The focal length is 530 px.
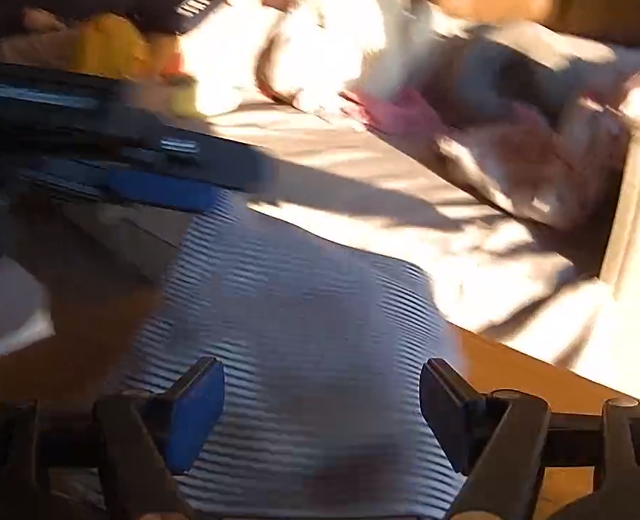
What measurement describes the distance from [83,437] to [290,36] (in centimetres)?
150.4

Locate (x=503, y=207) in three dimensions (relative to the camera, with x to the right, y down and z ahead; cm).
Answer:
(26.4, -7.4, 73.2)

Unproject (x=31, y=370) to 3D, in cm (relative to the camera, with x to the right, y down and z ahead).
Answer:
(-17.8, 6.9, 28.9)

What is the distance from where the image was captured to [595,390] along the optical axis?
29.2cm

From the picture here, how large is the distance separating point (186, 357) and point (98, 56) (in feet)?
5.88

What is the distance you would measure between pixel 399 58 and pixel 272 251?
106.9 cm

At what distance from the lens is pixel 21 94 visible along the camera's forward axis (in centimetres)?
14.1

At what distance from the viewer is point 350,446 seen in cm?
18.0

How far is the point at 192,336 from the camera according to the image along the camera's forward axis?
0.691 feet

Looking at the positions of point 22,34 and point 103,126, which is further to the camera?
point 22,34

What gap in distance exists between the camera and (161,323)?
213 mm

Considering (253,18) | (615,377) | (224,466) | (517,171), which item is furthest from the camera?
(253,18)

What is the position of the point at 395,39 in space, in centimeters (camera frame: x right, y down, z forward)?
(18.0, -52.4, 118.6)

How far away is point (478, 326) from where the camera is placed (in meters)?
0.66

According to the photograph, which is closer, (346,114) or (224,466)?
(224,466)

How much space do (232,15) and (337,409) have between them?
185.2 centimetres

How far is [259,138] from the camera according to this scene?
107.0 cm

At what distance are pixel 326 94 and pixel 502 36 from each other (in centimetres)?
45.0

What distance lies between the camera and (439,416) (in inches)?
4.42

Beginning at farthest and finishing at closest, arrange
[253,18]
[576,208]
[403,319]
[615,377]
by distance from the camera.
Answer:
[253,18] > [576,208] > [615,377] > [403,319]

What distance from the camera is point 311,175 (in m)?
0.90

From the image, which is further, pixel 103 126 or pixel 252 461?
pixel 252 461

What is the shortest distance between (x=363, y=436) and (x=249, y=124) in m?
1.07
